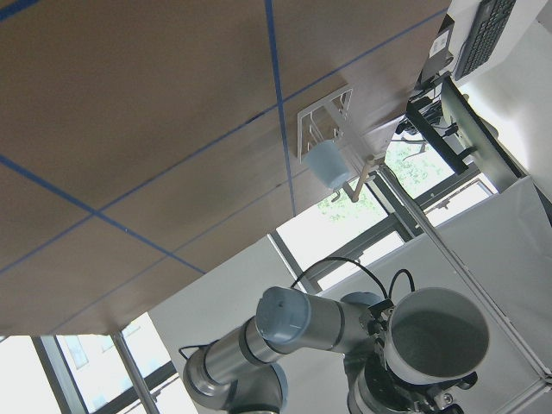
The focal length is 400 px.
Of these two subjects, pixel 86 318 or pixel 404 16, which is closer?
pixel 404 16

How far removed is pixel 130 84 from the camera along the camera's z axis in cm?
51.7

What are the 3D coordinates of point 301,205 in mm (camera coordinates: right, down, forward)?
(90, -13, 1443)

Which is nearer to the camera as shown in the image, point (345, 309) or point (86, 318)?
point (345, 309)

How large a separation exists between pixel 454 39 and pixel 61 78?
112.5cm

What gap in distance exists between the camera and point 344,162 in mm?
833

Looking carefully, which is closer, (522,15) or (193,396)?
(193,396)

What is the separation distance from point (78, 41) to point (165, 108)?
175mm

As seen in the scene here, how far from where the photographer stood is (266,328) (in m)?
0.601

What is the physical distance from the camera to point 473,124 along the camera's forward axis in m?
1.037

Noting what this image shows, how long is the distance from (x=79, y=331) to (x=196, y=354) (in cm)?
63.4

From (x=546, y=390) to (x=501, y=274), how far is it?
153.9cm

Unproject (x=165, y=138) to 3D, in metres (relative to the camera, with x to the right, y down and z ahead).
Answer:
(-0.182, -0.116, 0.655)

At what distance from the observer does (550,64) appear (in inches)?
81.42

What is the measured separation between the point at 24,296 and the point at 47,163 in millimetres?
434

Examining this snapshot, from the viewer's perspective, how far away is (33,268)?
766 millimetres

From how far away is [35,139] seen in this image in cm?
50.6

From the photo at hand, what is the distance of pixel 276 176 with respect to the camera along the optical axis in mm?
1067

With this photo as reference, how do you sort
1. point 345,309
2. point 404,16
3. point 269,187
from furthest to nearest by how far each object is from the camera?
point 269,187 → point 404,16 → point 345,309

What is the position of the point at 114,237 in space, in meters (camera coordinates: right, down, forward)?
(-0.342, 0.060, 0.847)

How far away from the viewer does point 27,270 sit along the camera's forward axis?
760 millimetres

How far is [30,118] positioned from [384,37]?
0.619 metres

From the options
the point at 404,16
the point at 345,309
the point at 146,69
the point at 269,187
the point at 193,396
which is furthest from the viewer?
the point at 269,187
